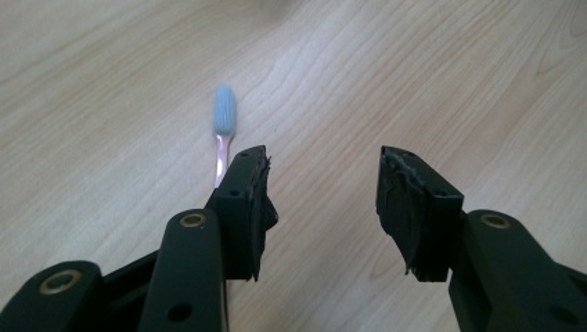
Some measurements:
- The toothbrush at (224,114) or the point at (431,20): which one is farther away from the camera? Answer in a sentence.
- Of the two, the toothbrush at (224,114) and the point at (431,20), the farther is the point at (431,20).
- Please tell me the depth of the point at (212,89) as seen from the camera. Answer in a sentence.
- The distance between the lens and the point at (212,89) is 17.4cm.
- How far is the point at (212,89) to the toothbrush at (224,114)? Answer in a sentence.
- Measured in 3D, the distance from the point at (212,89) to the toothbrush at (224,114) is 2.1cm.
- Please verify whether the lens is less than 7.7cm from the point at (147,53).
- No.
